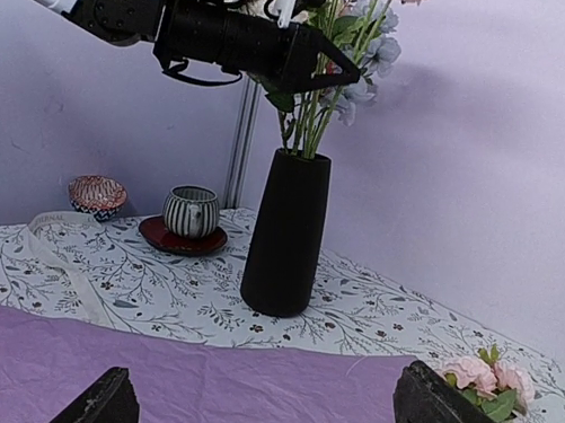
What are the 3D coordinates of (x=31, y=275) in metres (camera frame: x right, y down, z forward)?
(-0.335, 0.091, 0.434)

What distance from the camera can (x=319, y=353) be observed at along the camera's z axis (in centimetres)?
43.6

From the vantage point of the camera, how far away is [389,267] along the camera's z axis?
0.697 metres

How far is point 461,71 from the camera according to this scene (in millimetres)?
568

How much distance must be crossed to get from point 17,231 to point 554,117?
872 mm

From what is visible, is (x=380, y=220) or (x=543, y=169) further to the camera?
(x=380, y=220)

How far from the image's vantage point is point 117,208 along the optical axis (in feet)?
2.166

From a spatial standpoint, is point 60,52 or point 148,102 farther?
point 148,102

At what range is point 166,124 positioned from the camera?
0.780 metres

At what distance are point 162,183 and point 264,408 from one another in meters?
0.602

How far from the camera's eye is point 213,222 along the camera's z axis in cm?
66.0

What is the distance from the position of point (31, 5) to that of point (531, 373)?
99.1 cm

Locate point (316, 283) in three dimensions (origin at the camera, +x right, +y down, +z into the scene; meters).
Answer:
(0.056, 0.118, 0.622)

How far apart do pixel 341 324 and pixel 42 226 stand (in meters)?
0.517

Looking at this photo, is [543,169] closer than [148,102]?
Yes

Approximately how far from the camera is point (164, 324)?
430 millimetres

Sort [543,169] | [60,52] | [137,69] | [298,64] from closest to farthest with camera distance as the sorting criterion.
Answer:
[298,64]
[543,169]
[60,52]
[137,69]

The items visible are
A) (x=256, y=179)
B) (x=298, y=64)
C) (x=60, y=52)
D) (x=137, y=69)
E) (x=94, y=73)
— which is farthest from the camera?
(x=256, y=179)

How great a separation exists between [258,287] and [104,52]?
1.701 ft

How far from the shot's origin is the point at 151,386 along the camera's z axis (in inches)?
12.81

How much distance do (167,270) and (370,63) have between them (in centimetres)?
40.5

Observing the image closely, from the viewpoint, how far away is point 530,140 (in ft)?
1.647

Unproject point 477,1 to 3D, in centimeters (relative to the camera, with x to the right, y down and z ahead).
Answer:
(33.7, -34.8, 52.6)
